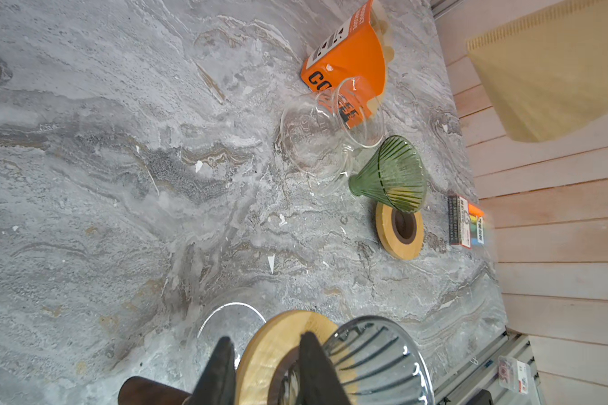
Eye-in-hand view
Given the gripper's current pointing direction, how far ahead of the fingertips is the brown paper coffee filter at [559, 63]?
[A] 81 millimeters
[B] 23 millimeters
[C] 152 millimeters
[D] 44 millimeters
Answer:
C
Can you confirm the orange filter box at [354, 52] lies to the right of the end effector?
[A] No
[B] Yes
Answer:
B
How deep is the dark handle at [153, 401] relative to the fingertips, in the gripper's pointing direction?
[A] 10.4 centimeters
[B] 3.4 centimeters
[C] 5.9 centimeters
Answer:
C
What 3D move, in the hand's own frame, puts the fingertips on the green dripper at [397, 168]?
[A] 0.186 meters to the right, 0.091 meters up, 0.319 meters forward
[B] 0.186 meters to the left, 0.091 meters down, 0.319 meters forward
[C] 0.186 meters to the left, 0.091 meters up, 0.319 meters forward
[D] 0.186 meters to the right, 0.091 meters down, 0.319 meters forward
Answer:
D
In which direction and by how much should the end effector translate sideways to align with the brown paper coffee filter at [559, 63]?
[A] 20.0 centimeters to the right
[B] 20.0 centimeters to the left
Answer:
A
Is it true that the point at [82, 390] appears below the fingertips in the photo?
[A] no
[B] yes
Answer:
B
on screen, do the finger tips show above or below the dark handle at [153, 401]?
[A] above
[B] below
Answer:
A
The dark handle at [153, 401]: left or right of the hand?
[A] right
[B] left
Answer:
B
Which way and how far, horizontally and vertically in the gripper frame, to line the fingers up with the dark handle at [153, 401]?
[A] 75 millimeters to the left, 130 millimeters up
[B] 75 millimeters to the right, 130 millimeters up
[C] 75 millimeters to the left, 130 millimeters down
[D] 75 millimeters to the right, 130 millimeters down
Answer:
C
